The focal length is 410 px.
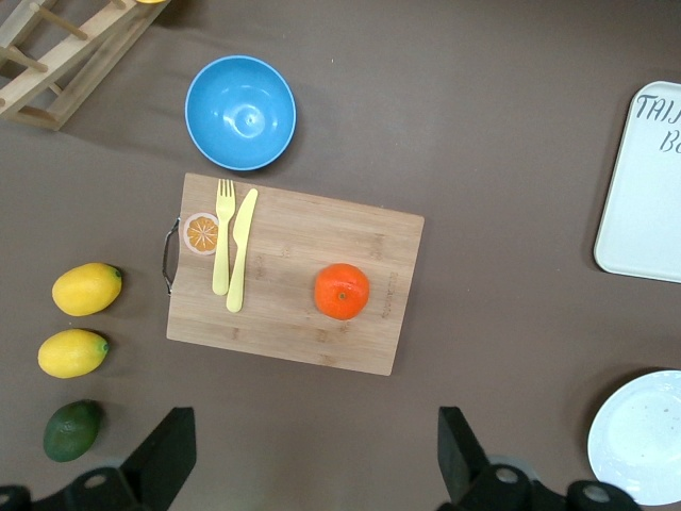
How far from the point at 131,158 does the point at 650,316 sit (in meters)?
0.788

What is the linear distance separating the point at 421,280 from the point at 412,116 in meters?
0.229

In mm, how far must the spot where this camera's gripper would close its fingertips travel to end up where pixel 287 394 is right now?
484

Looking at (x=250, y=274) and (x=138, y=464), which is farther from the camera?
(x=250, y=274)

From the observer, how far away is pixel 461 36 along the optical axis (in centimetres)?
54.6

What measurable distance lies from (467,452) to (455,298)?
0.504 metres

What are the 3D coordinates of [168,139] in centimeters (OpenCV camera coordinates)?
(-23.8, -16.3, 55.6)

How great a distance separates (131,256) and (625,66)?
2.399ft

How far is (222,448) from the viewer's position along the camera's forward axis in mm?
633

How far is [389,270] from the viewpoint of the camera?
0.584m

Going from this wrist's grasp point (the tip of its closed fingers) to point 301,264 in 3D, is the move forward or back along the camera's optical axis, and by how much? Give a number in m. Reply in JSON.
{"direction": "forward", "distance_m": 0.415}

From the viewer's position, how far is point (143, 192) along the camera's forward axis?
566 millimetres

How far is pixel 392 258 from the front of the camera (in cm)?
58.1

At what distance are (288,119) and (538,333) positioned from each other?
1.552 feet

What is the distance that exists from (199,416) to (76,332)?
21.2 cm

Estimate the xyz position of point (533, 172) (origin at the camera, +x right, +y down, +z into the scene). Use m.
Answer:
(0.267, -0.123, 0.578)

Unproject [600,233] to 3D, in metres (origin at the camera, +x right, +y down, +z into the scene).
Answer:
(0.370, -0.038, 0.589)

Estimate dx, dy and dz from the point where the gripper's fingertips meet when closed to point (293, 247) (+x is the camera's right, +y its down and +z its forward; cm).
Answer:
(-6.0, -8.0, 41.1)

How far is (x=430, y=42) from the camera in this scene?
0.546 metres

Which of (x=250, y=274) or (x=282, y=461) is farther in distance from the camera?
(x=282, y=461)

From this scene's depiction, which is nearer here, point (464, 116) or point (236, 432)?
point (464, 116)

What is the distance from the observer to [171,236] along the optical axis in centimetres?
57.7

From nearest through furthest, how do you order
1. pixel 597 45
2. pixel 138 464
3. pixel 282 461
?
pixel 138 464 < pixel 597 45 < pixel 282 461

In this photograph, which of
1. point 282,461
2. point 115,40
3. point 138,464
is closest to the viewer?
point 138,464

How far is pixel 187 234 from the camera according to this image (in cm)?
56.6

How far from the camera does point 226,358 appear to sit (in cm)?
60.9

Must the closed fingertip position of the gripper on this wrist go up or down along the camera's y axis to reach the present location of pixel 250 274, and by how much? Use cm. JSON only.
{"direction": "up", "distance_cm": 4.2}
